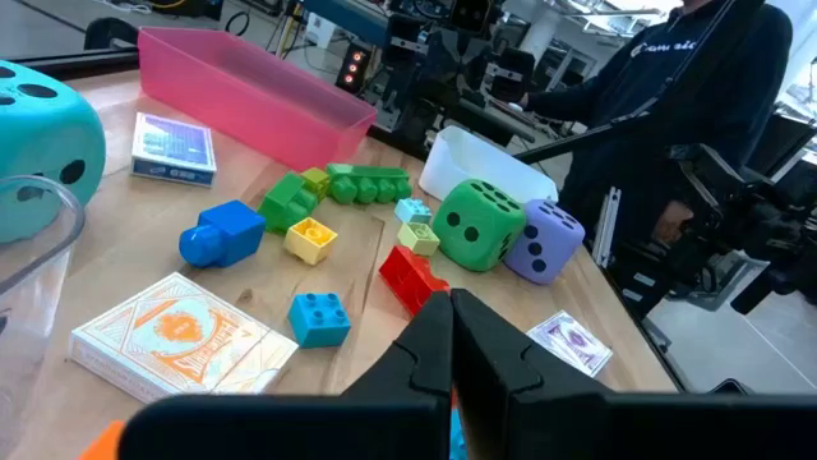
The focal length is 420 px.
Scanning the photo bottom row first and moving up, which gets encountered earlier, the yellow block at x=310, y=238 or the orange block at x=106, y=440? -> the orange block
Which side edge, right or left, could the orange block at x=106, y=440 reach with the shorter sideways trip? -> left
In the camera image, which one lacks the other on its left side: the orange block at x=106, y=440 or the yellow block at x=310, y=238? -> the orange block
